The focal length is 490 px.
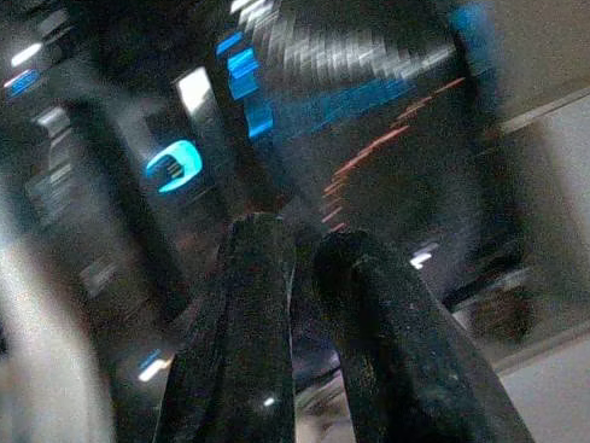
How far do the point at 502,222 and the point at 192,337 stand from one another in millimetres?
507

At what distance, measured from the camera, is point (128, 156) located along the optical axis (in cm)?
41.8

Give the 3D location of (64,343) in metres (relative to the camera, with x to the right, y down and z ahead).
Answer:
(-0.212, 0.112, 0.435)

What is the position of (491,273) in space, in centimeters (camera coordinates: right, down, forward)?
(20.9, 5.5, 53.4)

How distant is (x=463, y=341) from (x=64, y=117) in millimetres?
421

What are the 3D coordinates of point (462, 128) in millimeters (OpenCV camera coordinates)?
(164, -91, 484)

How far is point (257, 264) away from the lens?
77 millimetres

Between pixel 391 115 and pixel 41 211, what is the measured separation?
0.329 meters

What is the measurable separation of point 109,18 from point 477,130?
361mm

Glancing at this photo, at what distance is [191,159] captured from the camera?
423 millimetres

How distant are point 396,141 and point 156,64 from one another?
8.96 inches

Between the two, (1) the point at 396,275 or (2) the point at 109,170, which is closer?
(1) the point at 396,275

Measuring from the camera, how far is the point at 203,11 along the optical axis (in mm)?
403

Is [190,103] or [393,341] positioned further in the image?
[190,103]

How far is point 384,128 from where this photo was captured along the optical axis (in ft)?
1.489

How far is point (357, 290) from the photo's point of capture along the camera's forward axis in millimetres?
75

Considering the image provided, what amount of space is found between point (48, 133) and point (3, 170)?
5.3 cm

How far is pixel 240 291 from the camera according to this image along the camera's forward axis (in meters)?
0.071

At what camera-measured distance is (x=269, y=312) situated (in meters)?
0.068

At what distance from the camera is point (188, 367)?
0.064 metres

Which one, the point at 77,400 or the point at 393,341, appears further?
the point at 77,400
